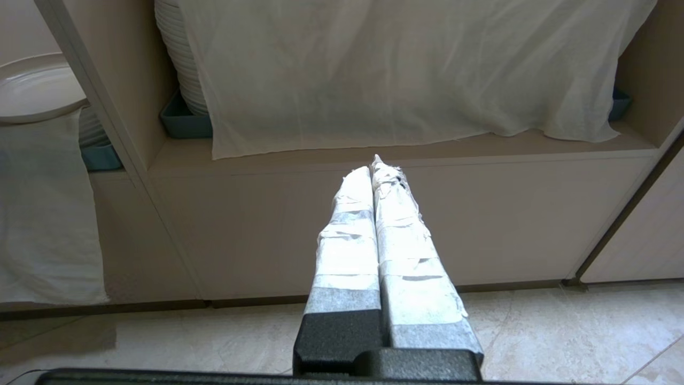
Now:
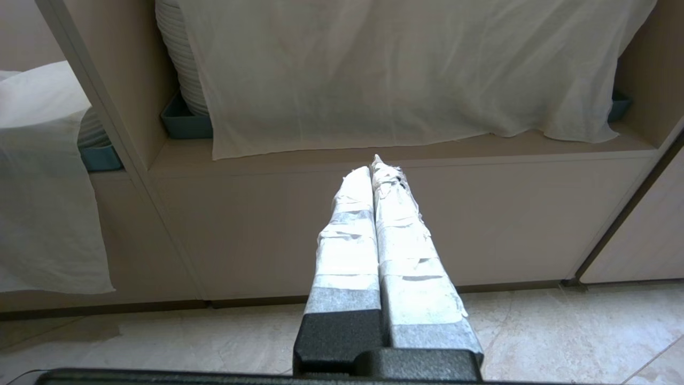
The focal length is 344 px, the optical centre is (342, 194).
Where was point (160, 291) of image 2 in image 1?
[159, 291]
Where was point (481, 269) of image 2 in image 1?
[481, 269]
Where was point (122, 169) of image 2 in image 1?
[121, 168]
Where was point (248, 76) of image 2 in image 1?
[247, 75]
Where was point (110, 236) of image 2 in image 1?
[109, 235]
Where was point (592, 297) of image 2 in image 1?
[593, 297]
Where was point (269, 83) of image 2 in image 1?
[269, 82]
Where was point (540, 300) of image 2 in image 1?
[540, 300]
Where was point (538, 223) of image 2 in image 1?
[538, 223]
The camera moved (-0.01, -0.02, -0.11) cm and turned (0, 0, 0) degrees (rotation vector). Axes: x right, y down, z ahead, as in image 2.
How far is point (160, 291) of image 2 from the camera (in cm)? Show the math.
Same point in image 1: (159, 291)
Lens distortion: small
With the camera's turn undone = (159, 291) rotated by (0, 0, 0) degrees = (159, 291)
Shift in x = 159 − 160 = -1 px, too small to triangulate
Depth by eye ≈ 71.4 cm
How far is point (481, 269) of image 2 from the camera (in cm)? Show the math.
Same point in image 1: (481, 269)
Lens distortion: small
With the camera's turn undone = (481, 269) rotated by (0, 0, 0) degrees = (481, 269)
Shift in x = 481 − 481 = 0 px, too small to triangulate
Depth by eye ≈ 71.0 cm
